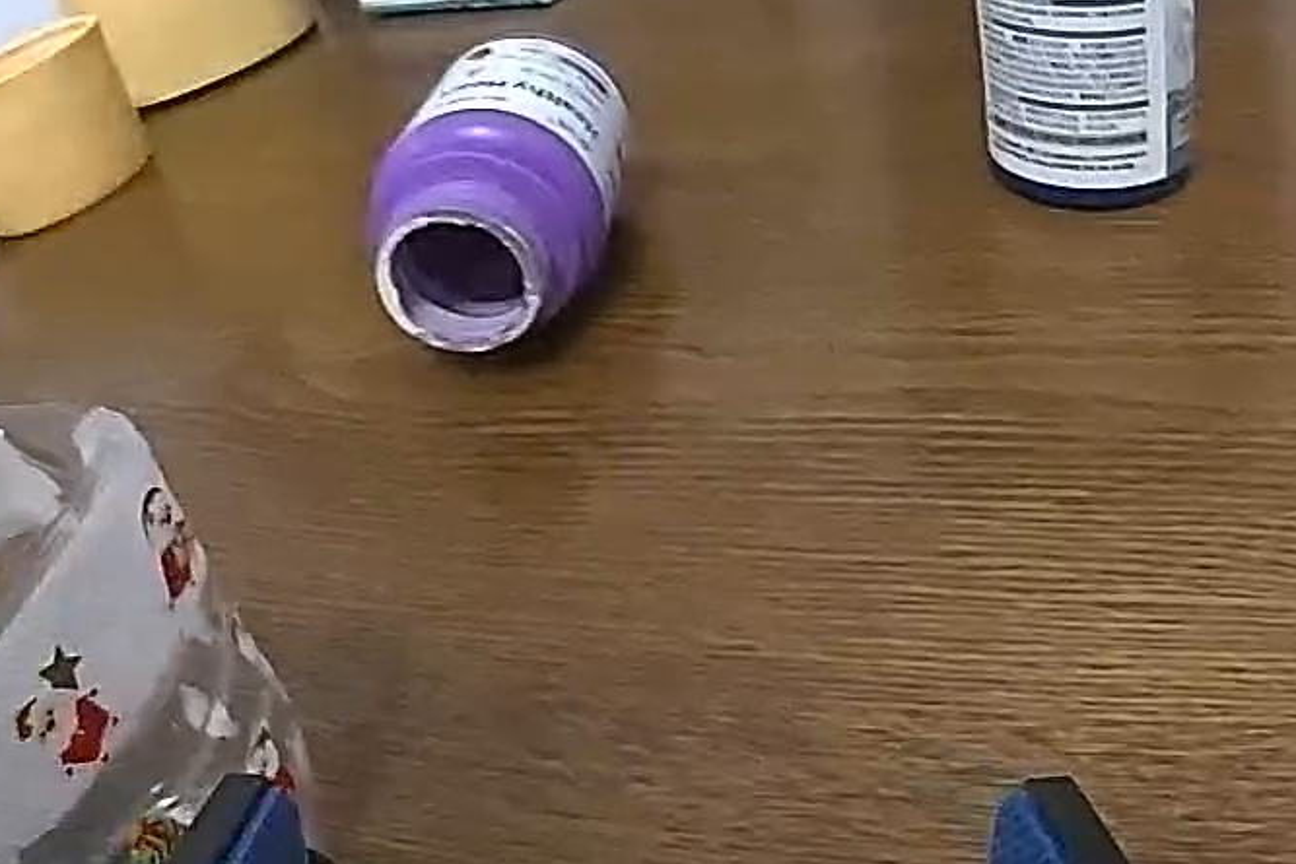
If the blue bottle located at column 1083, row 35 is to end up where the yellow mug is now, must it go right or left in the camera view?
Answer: left
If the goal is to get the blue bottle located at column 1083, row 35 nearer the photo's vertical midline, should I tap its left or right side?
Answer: right
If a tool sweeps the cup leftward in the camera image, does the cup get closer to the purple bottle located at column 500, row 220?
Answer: no
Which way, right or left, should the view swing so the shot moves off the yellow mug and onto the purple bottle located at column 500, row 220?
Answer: right
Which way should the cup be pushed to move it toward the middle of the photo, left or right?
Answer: right
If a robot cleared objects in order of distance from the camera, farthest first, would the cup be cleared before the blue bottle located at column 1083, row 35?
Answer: no
